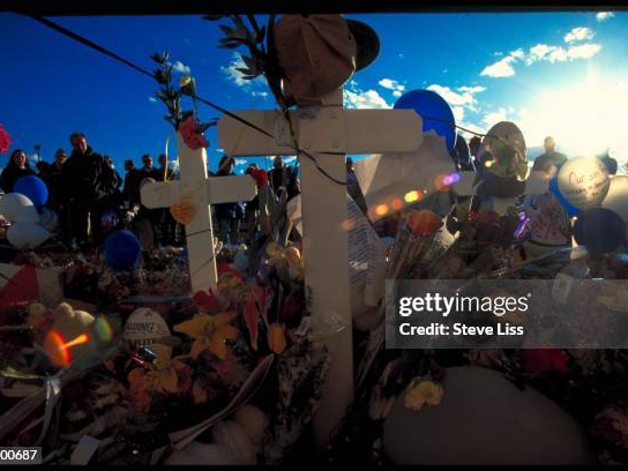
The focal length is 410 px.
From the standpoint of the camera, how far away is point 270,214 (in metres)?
2.38

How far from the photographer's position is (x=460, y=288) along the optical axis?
1492 mm

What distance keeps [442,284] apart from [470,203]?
2.26 meters

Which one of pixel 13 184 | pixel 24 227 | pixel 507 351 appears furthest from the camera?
pixel 13 184

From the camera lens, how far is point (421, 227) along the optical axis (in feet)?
4.98

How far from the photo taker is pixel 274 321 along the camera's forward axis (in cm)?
150

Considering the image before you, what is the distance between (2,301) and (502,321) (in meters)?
2.28

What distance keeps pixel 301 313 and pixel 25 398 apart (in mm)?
997

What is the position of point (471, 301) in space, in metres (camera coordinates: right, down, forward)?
(0.57, 0.24, 1.48)

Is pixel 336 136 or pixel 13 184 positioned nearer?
pixel 336 136

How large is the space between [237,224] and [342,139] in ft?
19.5

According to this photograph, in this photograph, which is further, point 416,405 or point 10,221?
point 10,221

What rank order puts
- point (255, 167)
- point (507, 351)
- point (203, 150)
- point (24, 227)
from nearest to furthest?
1. point (507, 351)
2. point (203, 150)
3. point (255, 167)
4. point (24, 227)

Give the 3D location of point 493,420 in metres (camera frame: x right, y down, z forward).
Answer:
(0.55, 0.56, 1.25)

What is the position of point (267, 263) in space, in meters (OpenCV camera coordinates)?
(-0.21, 0.13, 1.86)

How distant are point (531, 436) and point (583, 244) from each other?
1384 millimetres

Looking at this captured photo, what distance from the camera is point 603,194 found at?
107 inches

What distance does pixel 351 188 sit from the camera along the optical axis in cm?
324

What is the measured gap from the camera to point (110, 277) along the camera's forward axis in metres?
2.78

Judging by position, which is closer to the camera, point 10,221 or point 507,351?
point 507,351

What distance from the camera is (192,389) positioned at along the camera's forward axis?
1.44m

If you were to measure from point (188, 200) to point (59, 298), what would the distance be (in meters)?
0.87

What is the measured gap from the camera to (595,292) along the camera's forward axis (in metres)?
1.48
